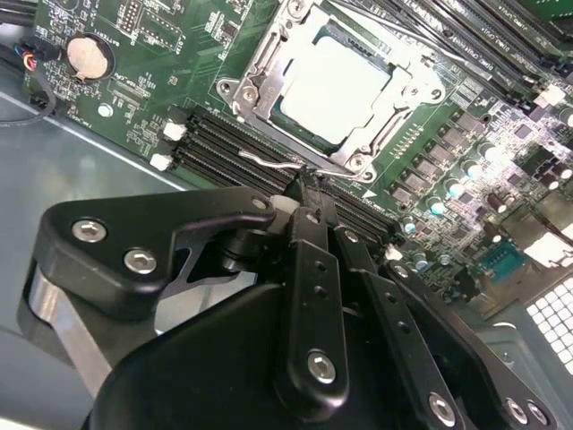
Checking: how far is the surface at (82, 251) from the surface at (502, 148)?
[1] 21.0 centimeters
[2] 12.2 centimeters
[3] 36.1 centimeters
1

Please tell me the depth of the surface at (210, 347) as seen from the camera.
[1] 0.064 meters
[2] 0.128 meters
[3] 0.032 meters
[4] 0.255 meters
1

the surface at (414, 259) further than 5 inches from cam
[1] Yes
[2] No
1

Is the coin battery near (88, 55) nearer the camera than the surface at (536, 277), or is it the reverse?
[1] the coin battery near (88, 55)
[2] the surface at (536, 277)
1

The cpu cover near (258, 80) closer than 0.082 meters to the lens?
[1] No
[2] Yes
1

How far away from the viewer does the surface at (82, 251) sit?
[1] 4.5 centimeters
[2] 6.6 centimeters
2

